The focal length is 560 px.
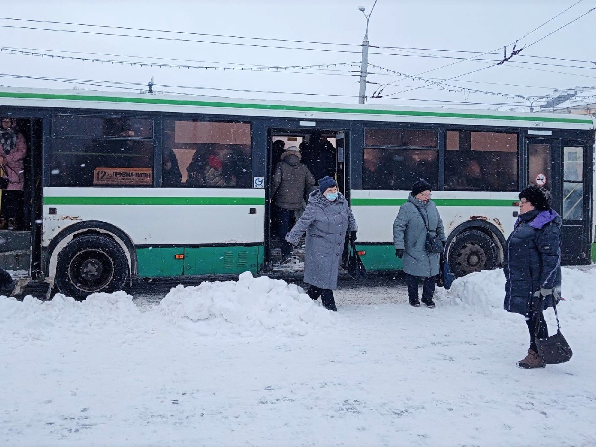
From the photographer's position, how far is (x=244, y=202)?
918cm

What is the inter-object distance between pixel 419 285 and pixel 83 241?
5915 millimetres

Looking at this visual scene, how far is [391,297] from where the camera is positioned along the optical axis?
912 centimetres

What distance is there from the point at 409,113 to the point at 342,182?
5.57ft

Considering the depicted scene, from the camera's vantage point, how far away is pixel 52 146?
8371 mm

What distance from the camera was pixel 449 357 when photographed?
233 inches

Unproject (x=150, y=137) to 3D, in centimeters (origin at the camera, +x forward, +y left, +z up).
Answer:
(875, 230, 134)

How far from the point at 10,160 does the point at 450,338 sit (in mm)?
6914

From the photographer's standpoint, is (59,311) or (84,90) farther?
(84,90)

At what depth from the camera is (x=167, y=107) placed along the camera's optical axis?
347 inches

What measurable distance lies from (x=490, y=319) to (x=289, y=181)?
13.7 feet

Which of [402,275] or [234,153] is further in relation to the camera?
[402,275]

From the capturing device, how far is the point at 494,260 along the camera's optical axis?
10.3 meters

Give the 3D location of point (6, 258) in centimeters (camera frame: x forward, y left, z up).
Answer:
(829, 429, -51)

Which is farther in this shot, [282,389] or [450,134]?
[450,134]

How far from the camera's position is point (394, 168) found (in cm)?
983

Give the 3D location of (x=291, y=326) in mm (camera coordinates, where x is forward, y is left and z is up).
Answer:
(6555, 75, -1198)

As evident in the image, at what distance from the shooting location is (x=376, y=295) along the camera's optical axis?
9.31 m

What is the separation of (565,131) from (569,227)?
6.02ft

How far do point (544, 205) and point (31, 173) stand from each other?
24.0 feet

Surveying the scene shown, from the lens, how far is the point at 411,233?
8.14 meters

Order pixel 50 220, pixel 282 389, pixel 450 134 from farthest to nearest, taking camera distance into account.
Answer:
pixel 450 134, pixel 50 220, pixel 282 389

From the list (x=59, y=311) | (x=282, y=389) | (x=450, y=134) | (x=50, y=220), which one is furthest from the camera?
(x=450, y=134)
